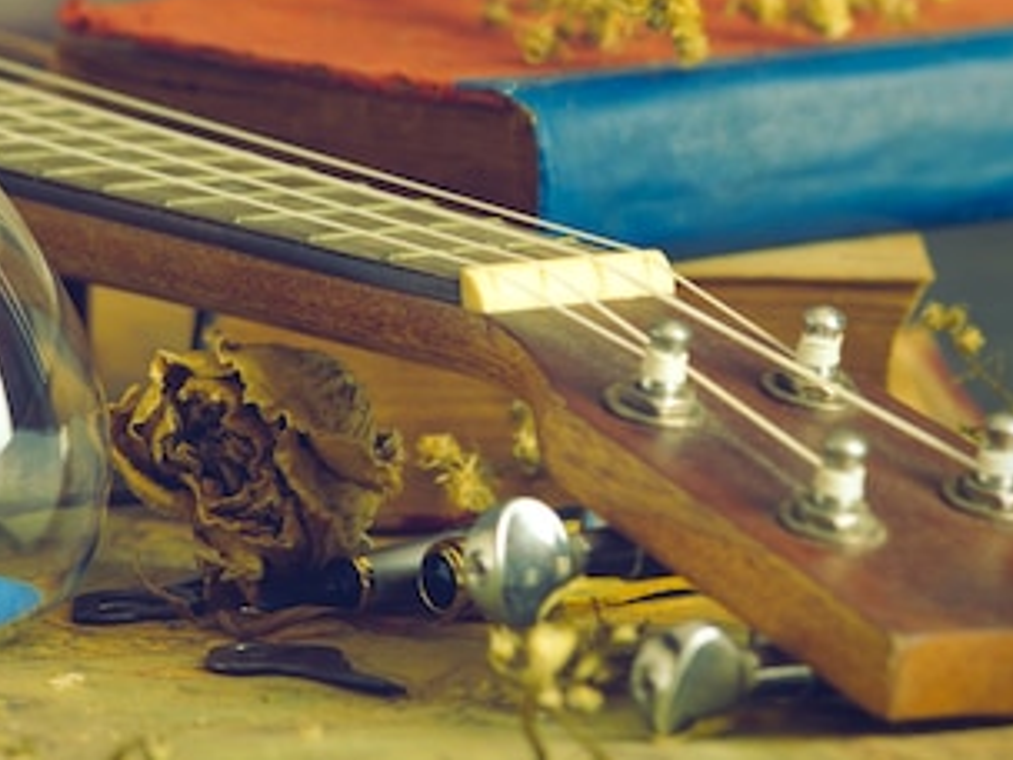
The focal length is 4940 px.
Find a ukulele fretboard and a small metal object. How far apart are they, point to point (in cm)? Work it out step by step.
Ukulele fretboard: at (168, 178), depth ≈ 73.3 cm
Small metal object: at (298, 665), depth ≈ 65.7 cm
Offset in the image plane ≈ 6.6 cm
Depth offset = 73.3 − 65.7 = 7.6 cm
Straight-line distance = √(offset in the image plane² + depth offset²) = √(6.6² + 7.6²) = 10.1 cm
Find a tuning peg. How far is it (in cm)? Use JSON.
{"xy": [704, 678], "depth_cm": 61.8}
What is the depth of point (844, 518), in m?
0.62
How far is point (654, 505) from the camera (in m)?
0.63
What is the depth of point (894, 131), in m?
0.80
